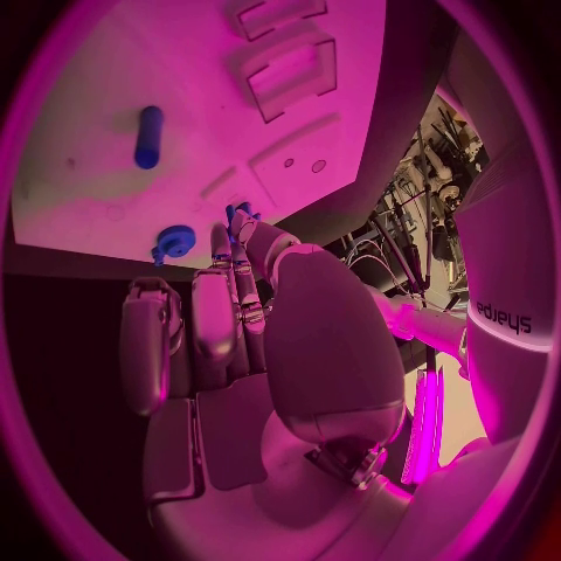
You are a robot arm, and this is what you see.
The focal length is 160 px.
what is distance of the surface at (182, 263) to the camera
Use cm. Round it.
around 30 centimeters
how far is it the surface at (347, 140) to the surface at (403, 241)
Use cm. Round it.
around 72 centimeters
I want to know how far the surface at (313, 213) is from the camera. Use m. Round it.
around 0.35 meters
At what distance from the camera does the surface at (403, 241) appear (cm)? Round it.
around 64 centimeters
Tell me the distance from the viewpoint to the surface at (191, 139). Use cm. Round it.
around 11 centimeters
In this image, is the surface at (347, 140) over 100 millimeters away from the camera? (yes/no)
yes
